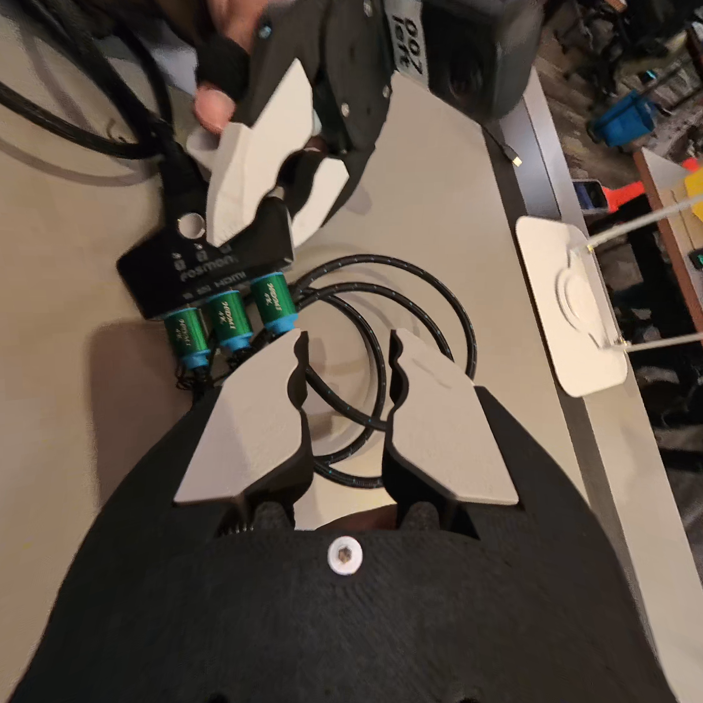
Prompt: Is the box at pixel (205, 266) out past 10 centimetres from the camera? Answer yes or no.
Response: yes

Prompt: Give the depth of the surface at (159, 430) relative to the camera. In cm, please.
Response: 16.7 centimetres

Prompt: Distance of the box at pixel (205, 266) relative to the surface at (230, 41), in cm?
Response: 10.2 centimetres

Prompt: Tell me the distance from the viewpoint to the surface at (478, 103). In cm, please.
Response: 14.7 centimetres

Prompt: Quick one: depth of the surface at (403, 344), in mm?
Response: 113 millimetres

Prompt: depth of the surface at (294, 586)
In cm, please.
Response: 4.6 centimetres

